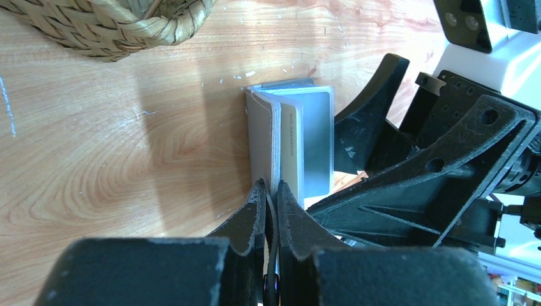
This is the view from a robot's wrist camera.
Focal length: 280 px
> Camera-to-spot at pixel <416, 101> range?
about 21.0cm
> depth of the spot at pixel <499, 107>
about 13.1cm
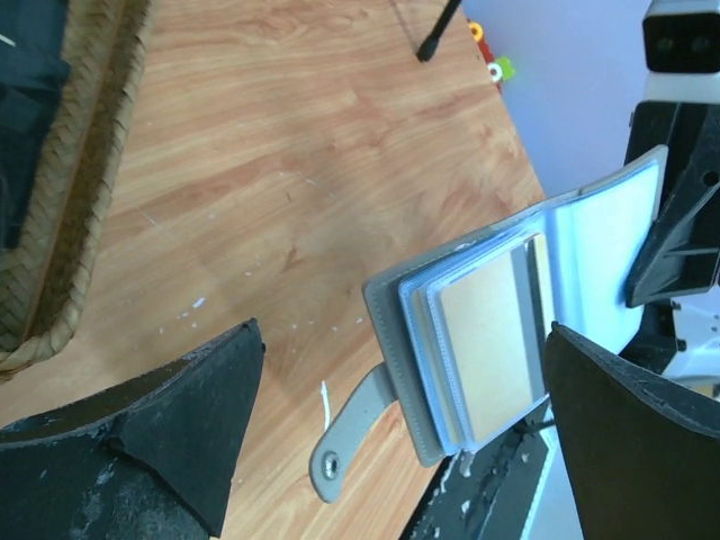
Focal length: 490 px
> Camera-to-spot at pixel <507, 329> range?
about 19.7cm
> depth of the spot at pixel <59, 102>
about 24.6cm
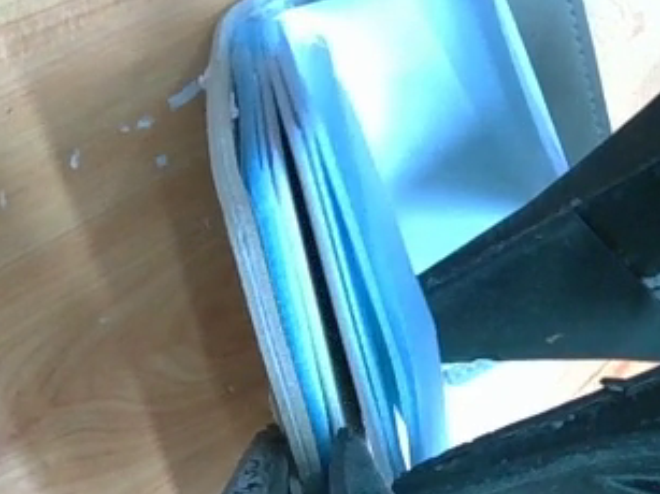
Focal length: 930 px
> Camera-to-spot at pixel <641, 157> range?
about 15.7cm
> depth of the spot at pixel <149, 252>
about 17.3cm
